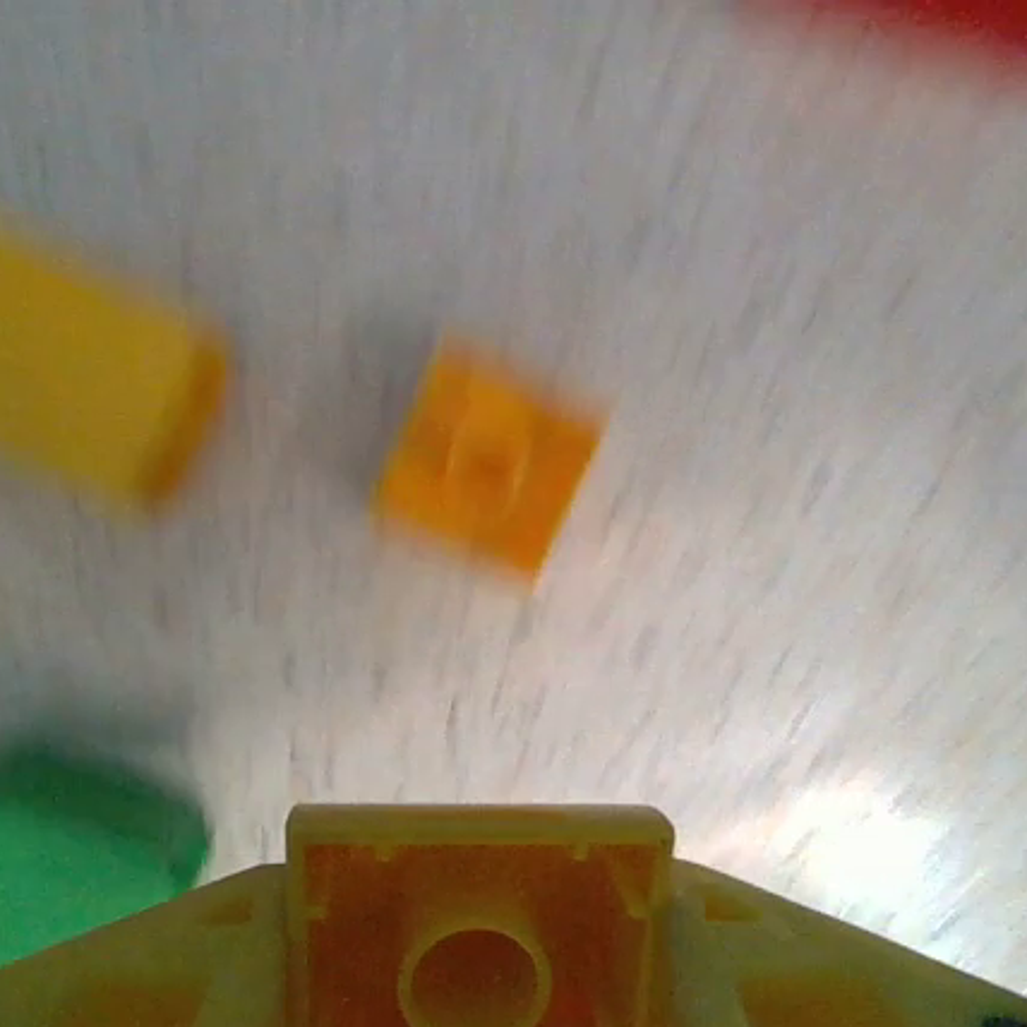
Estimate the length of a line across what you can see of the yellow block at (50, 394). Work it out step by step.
Actual size ≈ 3.2 cm
Edge pixels: (15, 465), (109, 276)
Size in pixels = √((109 - 15)² + (465 - 276)²) = 211 px
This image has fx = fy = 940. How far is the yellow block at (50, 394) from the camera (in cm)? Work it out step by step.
Depth = focal length × actual size / size in pixels = 940 × 3.2 / 211 = 14.3 cm
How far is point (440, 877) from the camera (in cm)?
7.7
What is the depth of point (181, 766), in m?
0.176
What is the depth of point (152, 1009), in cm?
7.1
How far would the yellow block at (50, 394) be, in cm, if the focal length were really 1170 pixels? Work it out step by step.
Depth = focal length × actual size / size in pixels = 1170 × 3.2 / 211 = 17.7 cm
